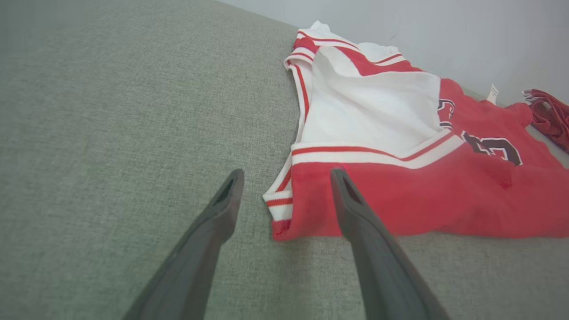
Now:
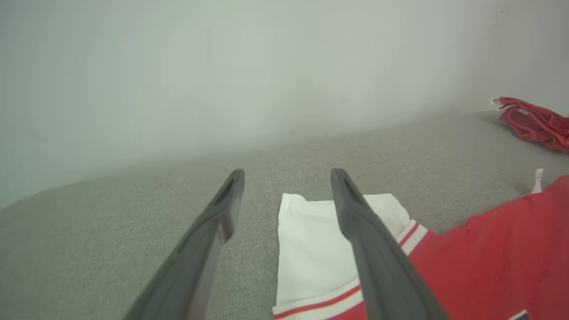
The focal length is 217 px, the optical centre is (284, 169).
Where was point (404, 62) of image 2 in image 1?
[464, 26]
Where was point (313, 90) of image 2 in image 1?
[373, 10]
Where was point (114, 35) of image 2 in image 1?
out of view
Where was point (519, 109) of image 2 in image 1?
[544, 102]
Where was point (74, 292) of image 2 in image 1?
[129, 14]
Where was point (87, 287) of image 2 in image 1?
[142, 15]
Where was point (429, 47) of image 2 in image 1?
[492, 23]
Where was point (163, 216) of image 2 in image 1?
[217, 12]
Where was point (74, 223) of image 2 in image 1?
out of view
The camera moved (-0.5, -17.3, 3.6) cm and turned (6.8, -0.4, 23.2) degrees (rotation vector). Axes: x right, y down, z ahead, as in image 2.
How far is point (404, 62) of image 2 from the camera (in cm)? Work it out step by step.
In image 1: (464, 26)
Lens distortion: too large to triangulate
Depth by eye ≈ 49.5 cm
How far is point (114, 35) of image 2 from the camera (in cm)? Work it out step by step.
In image 1: out of view, so can't triangulate
Depth by eye ≈ 31.2 cm
